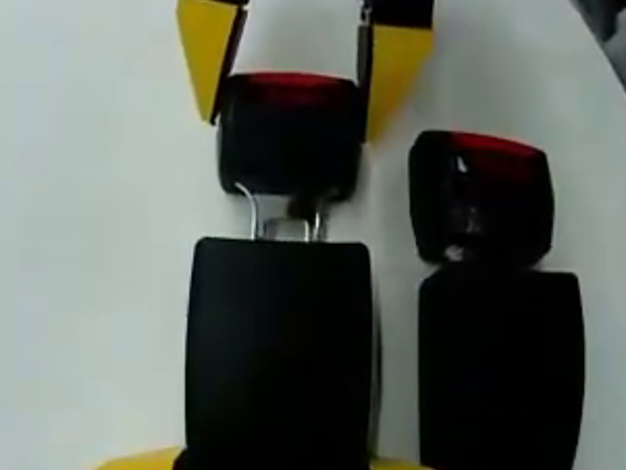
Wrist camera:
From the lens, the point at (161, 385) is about 13.1 centimeters away.
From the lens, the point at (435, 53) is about 20.8 centimeters away.
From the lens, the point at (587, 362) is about 14.8 centimeters away.
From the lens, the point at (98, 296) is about 14.0 centimeters away.
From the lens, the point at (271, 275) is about 11.7 centimeters away.
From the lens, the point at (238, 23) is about 14.3 centimeters away.
